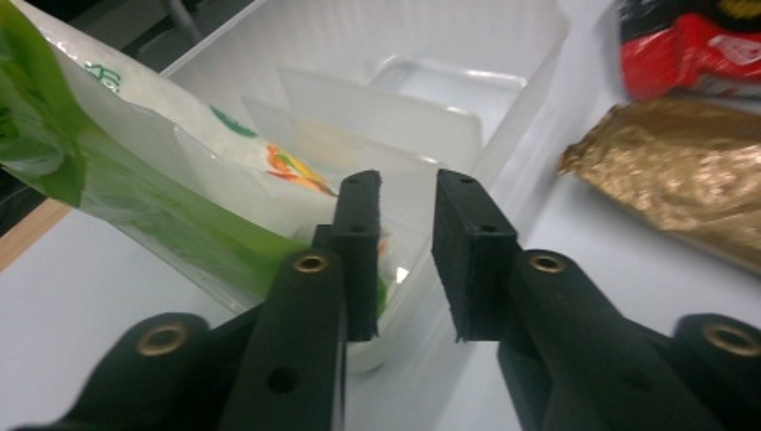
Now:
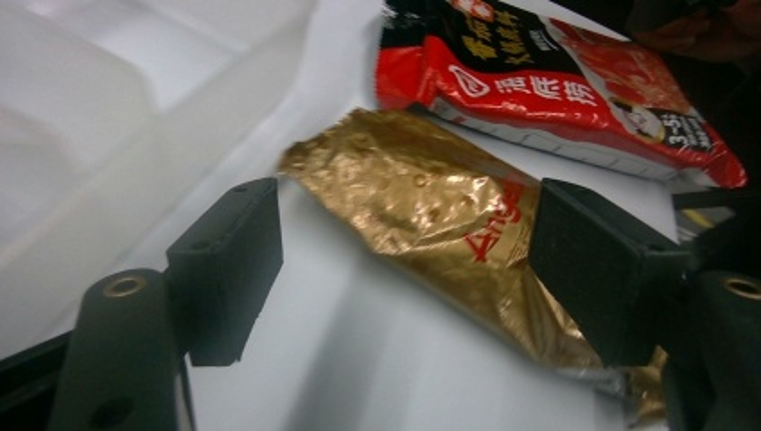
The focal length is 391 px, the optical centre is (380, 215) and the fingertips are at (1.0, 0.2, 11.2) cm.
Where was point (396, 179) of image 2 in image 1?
[676, 161]
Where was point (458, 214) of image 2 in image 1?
[756, 185]
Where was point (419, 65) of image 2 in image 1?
[672, 48]
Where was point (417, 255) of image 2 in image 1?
[710, 229]
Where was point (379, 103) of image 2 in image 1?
[631, 95]
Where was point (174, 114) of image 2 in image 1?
[491, 143]
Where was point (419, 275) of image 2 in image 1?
[713, 247]
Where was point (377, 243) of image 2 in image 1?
[664, 221]
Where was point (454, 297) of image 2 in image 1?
[754, 263]
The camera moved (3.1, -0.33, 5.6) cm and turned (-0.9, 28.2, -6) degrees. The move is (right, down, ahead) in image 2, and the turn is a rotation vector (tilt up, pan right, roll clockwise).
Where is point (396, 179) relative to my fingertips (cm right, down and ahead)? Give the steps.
Match in image 1: (676, 161)
Lens distortion: too large to triangulate
Depth by eye: about 16.4 cm
Right of the camera = (x - centre x) * depth / focal length = (396 - 380) * 16.4 / 391 = 0.7 cm
Down from the camera = (y - centre y) * depth / focal length = (179 - 215) * 16.4 / 391 = -1.5 cm
From the fingertips = (right, down, depth) - fingertips = (0.7, -1.5, 16.4) - (1.0, 0.2, 11.2) = (-0.3, -1.7, 5.2) cm
Between the fingers? no
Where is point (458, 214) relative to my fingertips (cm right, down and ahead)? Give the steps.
Match in image 1: (756, 185)
Lens distortion: small, but the parallax is too slight for a reliable depth
Depth by eye: about 16.2 cm
Right of the camera = (x - centre x) * depth / focal length = (458 - 380) * 16.2 / 391 = 3.2 cm
Down from the camera = (y - centre y) * depth / focal length = (214 - 215) * 16.2 / 391 = 0.0 cm
From the fingertips = (right, down, depth) - fingertips = (3.2, 0.0, 16.2) - (1.0, 0.2, 11.2) = (2.2, -0.2, 5.0) cm
Between the fingers? no
